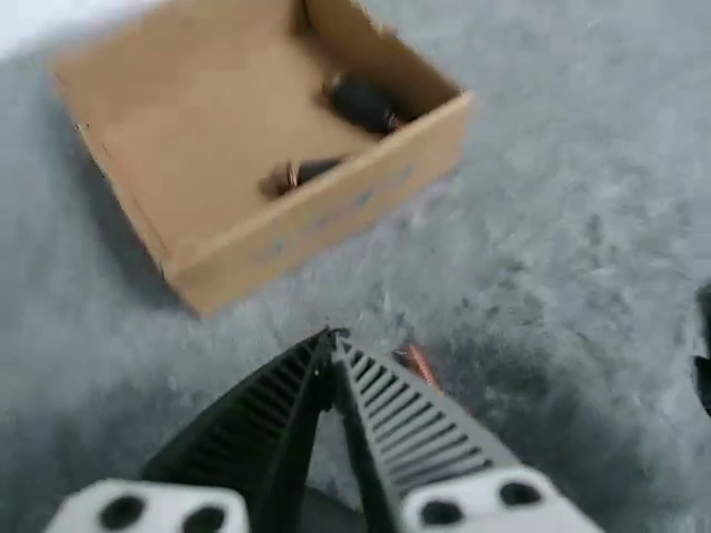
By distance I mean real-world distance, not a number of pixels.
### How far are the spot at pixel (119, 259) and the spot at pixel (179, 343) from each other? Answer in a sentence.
Between the spot at pixel (119, 259) and the spot at pixel (179, 343), the distance is 5.8 cm.

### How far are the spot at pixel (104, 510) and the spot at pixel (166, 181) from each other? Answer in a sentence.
Between the spot at pixel (104, 510) and the spot at pixel (166, 181), the distance is 22.3 cm.

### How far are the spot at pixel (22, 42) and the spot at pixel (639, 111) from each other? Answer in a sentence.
Between the spot at pixel (22, 42) and the spot at pixel (639, 111), the distance is 38.4 cm.

